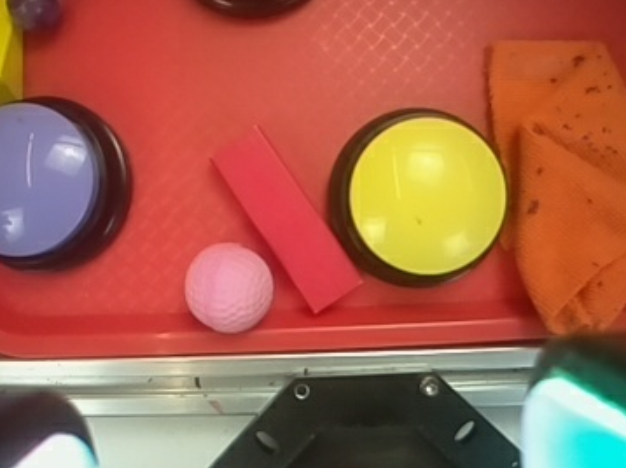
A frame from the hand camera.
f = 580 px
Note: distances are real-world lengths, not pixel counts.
* **est. distance the point at (382, 210) to the point at (229, 322):** 85 millimeters.
* **pixel of the red tray:** (156, 318)
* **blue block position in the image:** Blue block not found.
* **pink dimpled ball in view:** Yep.
